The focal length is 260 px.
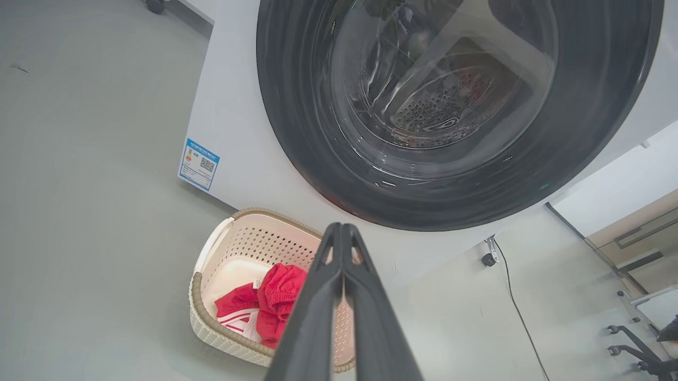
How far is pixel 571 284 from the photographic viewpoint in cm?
161.6

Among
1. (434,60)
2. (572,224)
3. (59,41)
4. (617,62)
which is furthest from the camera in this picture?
(572,224)

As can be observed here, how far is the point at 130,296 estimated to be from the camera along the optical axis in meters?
0.381

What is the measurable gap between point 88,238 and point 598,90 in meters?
0.736

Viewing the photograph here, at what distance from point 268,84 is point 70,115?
1.594ft

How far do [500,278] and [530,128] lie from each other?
0.999m

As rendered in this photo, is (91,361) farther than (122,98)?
No

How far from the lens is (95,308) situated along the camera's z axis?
34.8cm

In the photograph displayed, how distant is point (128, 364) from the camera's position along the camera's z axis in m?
0.332

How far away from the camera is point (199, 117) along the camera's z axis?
42.7 centimetres

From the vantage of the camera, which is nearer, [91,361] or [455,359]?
[91,361]

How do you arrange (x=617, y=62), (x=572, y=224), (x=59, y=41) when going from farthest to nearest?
1. (x=572, y=224)
2. (x=59, y=41)
3. (x=617, y=62)

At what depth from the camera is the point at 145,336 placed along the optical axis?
0.361 m

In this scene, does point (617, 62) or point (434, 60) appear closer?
point (617, 62)

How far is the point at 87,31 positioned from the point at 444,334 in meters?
1.296

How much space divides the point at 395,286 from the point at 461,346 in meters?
0.309

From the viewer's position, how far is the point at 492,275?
1090 mm

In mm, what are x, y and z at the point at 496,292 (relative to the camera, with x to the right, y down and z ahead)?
(615, 420, 1020)

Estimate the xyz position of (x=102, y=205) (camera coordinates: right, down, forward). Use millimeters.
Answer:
(-418, 31, 437)

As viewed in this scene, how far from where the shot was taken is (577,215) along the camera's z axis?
8.697 feet

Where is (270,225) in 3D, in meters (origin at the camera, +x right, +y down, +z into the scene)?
(-0.125, 0.070, 0.462)

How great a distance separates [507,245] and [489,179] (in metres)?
1.268
